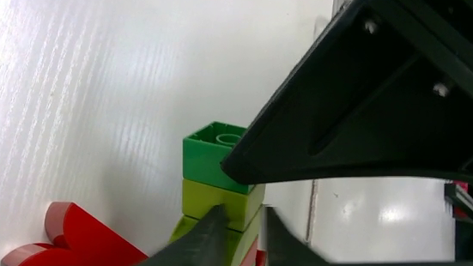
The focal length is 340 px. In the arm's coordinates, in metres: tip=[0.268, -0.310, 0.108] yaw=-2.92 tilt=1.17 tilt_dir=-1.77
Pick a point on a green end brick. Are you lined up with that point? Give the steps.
Green end brick: pixel (208, 146)
Where the gripper would land if lowered straight down: (242, 214)
Gap right in the picture ~ -0.018 m
Gap up in the picture ~ 0.029 m
Picture right, in the arm's axes = (cos(yaw), sin(yaw)) = (cos(-2.92), sin(-2.92)) = (-0.976, -0.220)
Picture up, in the arm's axes = (-sin(yaw), cos(yaw)) = (0.220, -0.976)
Move = gap right * picture right + gap up * picture up = -0.018 * (-0.976, -0.220) + 0.029 * (0.220, -0.976) = (0.024, -0.024) m
Goal = tip + move = (0.268, -0.310) + (0.024, -0.024) = (0.292, -0.334) m
Distance to move = sqrt(0.024**2 + (-0.024)**2) = 0.034 m
Lined up (within 0.02 m)? 0.034 >= 0.02, so no
